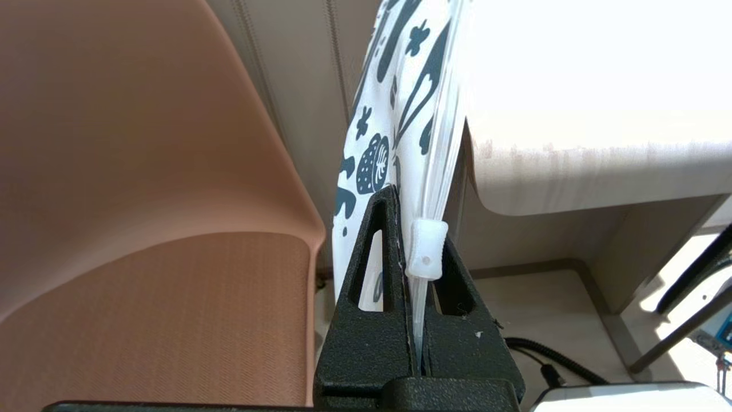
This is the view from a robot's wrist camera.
[request] What depth does the camera see pixel (235, 312) at in mm? Return JSON.
[reply] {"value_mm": 553}
[request] the depth at the chair near (143, 201) in mm? Return JSON.
[reply] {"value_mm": 655}
[request] Which of the two, pixel (667, 132) or pixel (176, 347), is further from the camera? Return JSON.
[reply] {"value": "pixel (176, 347)"}
[request] Distance from camera: which is greater, pixel (314, 222) or pixel (613, 312)? Return JSON.
[reply] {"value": "pixel (613, 312)"}
